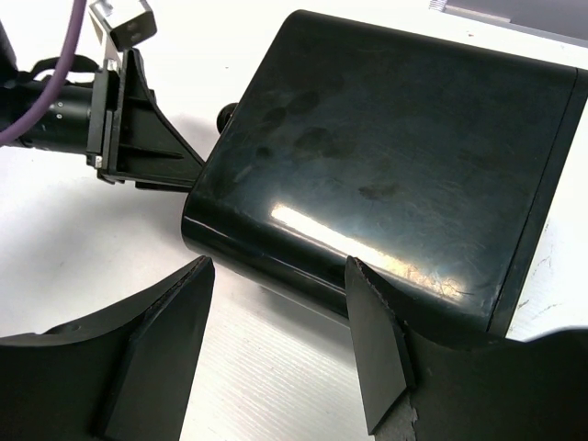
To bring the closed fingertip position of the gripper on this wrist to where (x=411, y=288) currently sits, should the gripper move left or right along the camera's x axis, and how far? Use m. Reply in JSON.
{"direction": "right", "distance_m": 0.065}

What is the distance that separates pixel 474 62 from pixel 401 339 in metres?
0.197

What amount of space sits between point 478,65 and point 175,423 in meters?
0.232

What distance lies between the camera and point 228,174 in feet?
0.729

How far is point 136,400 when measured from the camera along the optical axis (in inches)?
3.11

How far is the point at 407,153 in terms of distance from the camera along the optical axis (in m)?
0.201

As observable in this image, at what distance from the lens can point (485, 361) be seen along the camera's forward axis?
0.045 m

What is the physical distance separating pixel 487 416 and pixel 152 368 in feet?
0.241

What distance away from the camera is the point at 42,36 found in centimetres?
58.3

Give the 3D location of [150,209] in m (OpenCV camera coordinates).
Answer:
(-0.179, -0.020, 0.445)

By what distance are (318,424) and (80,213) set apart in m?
0.386

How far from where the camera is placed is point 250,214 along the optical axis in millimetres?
212

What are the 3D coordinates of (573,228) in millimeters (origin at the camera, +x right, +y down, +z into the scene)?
(267, 2, 340)

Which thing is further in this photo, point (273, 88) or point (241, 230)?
point (273, 88)

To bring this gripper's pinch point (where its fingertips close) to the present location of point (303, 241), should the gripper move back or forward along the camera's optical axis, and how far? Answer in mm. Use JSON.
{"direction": "forward", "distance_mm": 52}

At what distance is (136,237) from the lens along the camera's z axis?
0.438 metres

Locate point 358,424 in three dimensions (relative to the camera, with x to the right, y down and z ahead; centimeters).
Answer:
(6.0, 18.4, 33.0)

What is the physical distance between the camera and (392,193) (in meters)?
0.196

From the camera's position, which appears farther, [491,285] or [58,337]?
[491,285]

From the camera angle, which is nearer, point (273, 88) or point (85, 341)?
point (85, 341)

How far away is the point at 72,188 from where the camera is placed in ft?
1.576

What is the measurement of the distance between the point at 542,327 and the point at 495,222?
0.210 meters

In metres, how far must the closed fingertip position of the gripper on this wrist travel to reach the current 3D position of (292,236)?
0.055

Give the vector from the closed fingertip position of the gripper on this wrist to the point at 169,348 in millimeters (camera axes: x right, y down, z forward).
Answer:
(-28, 18, -50)

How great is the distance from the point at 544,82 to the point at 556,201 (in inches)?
7.98

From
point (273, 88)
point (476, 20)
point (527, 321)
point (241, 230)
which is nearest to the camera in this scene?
point (241, 230)

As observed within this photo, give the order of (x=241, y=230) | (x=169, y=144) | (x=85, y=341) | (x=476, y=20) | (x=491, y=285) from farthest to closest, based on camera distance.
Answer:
(x=476, y=20)
(x=169, y=144)
(x=241, y=230)
(x=491, y=285)
(x=85, y=341)
